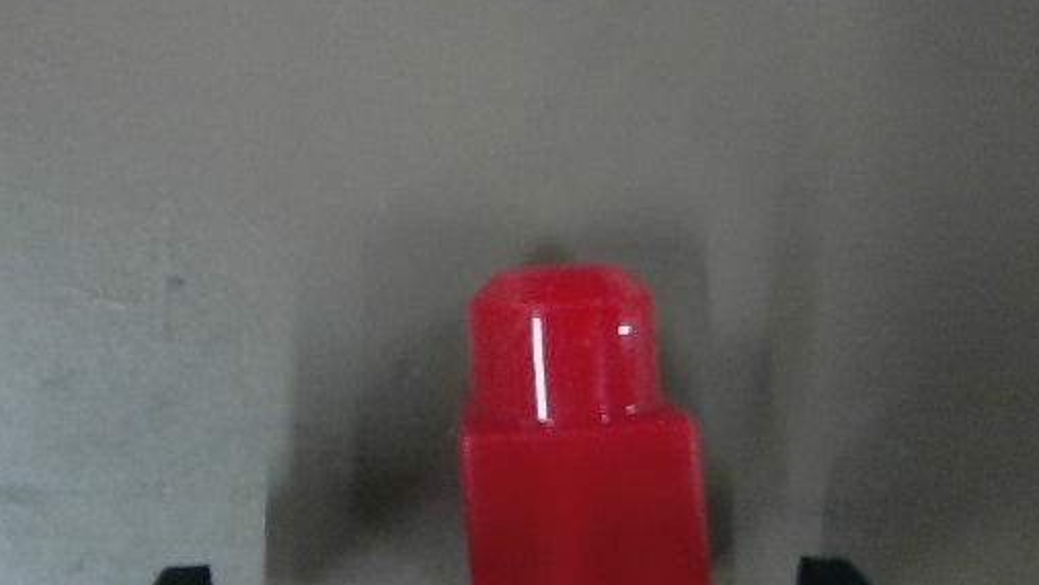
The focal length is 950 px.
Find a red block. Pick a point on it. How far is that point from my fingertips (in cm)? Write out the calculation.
Where the fingertips would meet: at (499, 583), depth ~ 16.0 cm
Red block: at (582, 477), depth ~ 12.4 cm
Forward = object depth - fingertip depth = 12.4 - 16.0 = -3.6 cm
Right of the fingertips ~ 0.8 cm
Down from the fingertips ~ -2.7 cm
Distance = sqrt(forward**2 + right**2 + down**2) = sqrt((-3.6)**2 + 0.8**2 + (-2.7)**2) = 4.6 cm
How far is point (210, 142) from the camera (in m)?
0.155
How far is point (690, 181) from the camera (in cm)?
15.3
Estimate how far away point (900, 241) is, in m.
0.152
